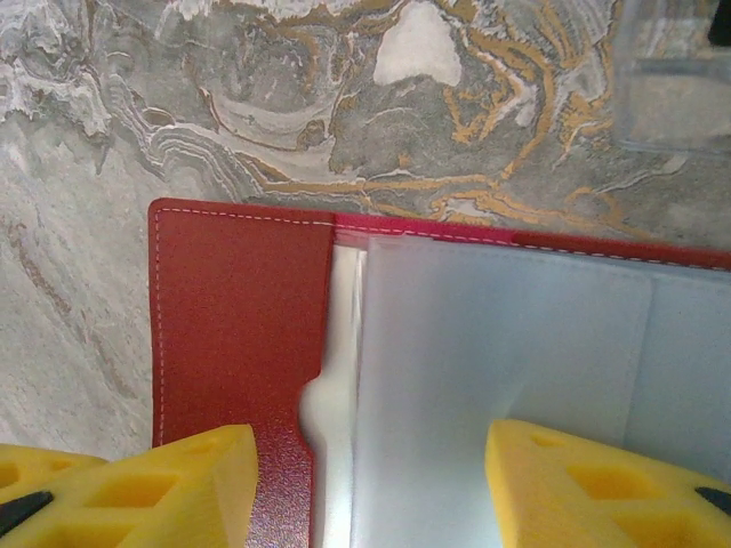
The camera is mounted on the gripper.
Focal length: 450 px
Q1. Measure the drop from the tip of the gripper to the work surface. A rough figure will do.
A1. I'd estimate 2cm.

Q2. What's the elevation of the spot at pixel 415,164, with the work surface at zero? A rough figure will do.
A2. It's 0cm up.

